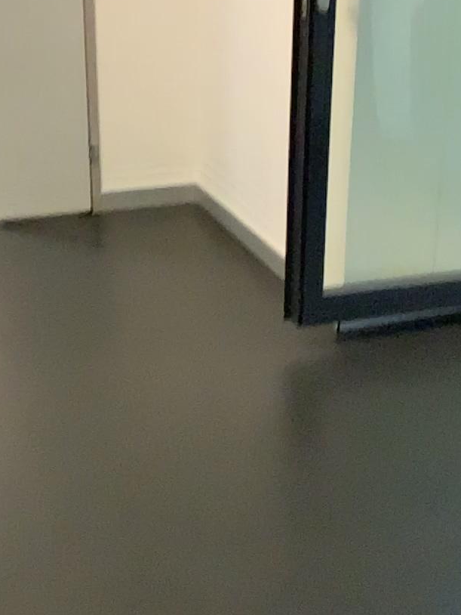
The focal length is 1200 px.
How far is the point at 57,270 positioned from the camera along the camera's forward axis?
4056 millimetres

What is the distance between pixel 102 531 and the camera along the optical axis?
8.35 ft

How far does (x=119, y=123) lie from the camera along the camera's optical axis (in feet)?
14.9

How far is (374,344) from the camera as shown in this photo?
11.3 feet

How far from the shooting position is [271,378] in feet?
10.6

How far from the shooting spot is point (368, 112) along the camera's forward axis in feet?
10.7

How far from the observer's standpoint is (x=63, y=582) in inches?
93.5

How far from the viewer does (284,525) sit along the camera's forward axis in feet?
8.42

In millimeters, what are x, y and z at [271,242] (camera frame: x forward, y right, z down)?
(4019, 138, -216)

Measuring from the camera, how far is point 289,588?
7.73 feet
